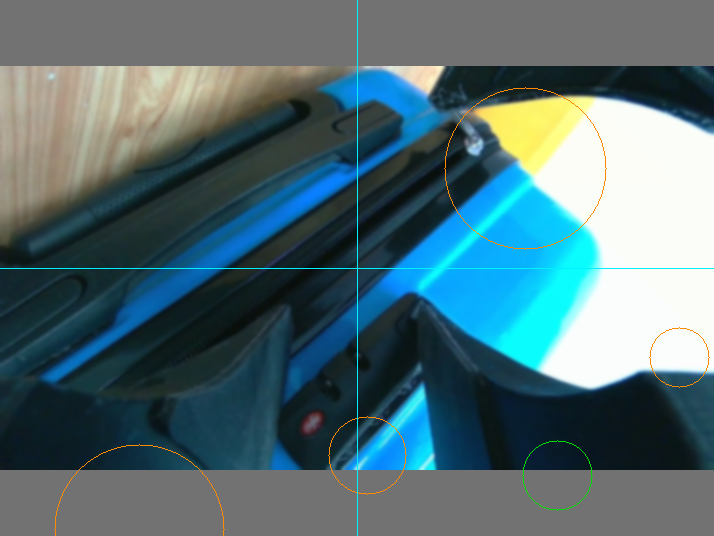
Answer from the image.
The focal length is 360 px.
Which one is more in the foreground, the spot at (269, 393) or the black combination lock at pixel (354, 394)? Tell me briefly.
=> The spot at (269, 393) is the nearer one.
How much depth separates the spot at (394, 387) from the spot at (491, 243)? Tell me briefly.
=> Something like 49 mm.
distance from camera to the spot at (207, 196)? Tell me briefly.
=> Around 169 mm.
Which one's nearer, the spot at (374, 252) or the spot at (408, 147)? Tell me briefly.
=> Closer: the spot at (374, 252)
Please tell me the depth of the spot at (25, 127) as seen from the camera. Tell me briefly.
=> It's 155 mm away.
